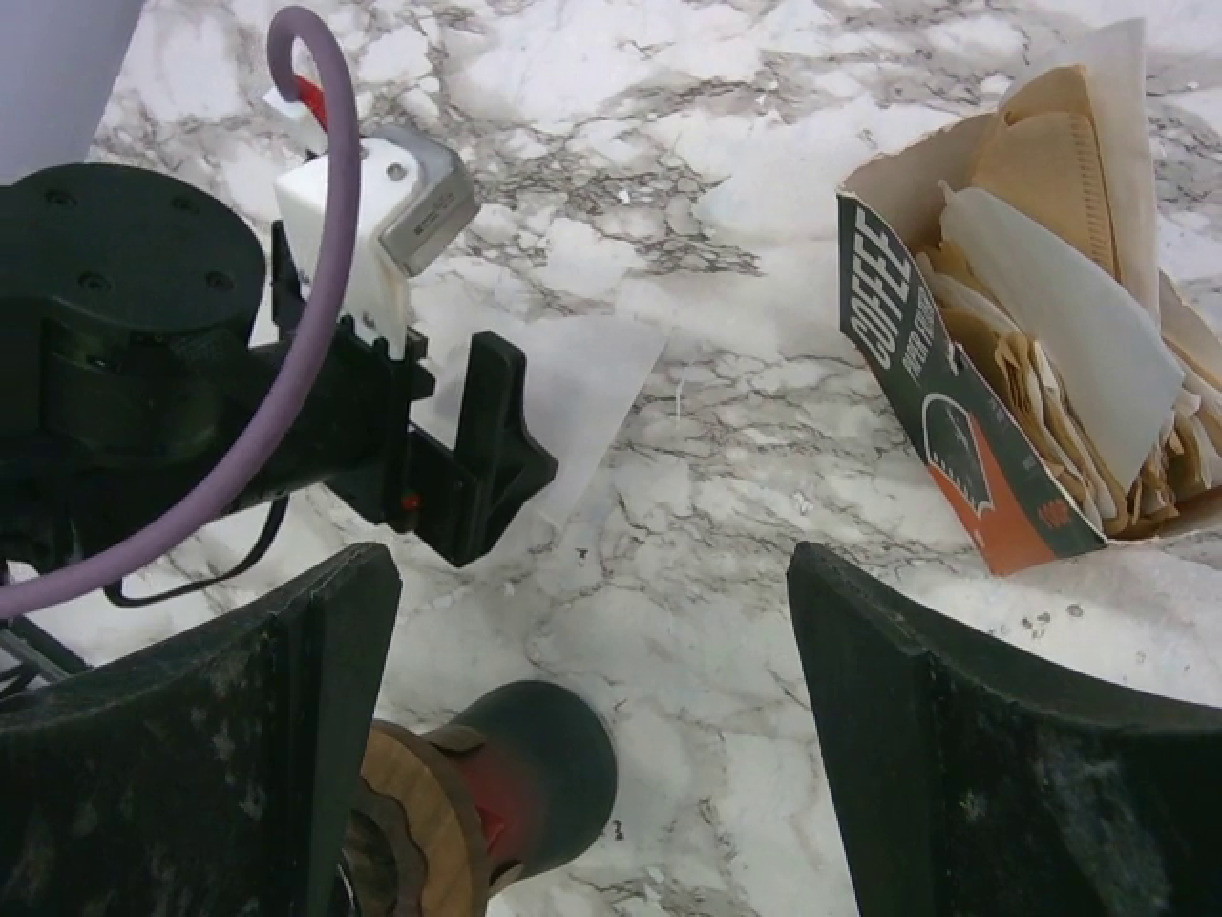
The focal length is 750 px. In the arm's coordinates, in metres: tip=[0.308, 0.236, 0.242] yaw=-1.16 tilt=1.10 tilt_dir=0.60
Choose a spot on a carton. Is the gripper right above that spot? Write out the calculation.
Carton: pixel (1024, 524)
Where the gripper would land: (772, 590)
Offset right in the image ≈ 0.098 m
Offset up in the image ≈ 0.016 m
Image right, in the arm's axes = (cos(yaw), sin(yaw)) = (cos(-1.16), sin(-1.16)) = (0.399, -0.917)
Image up, in the arm's axes = (-sin(yaw), cos(yaw)) = (0.917, 0.399)
Move = offset right * image right + offset up * image up = 0.098 * (0.399, -0.917) + 0.016 * (0.917, 0.399) = (0.054, -0.083) m
Goal = tip + move = (0.308, 0.236) + (0.054, -0.083) = (0.362, 0.153) m
Length of the move = sqrt(0.054^2 + (-0.083)^2) = 0.099 m
Lined up (within 0.02 m)? 0.099 >= 0.02, so no
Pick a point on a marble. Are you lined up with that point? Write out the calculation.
Marble: pixel (659, 148)
Where the gripper would land: (772, 590)
Offset right in the image ≈ -0.047 m
Offset up in the image ≈ 0.238 m
Image right, in the arm's axes = (cos(yaw), sin(yaw)) = (cos(-1.16), sin(-1.16)) = (0.399, -0.917)
Image up, in the arm's axes = (-sin(yaw), cos(yaw)) = (0.917, 0.399)
Move = offset right * image right + offset up * image up = -0.047 * (0.399, -0.917) + 0.238 * (0.917, 0.399) = (0.199, 0.138) m
Goal = tip + move = (0.308, 0.236) + (0.199, 0.138) = (0.507, 0.374) m
Length of the move = sqrt(0.199^2 + 0.138^2) = 0.242 m
Lined up (within 0.02 m)? 0.242 >= 0.02, so no
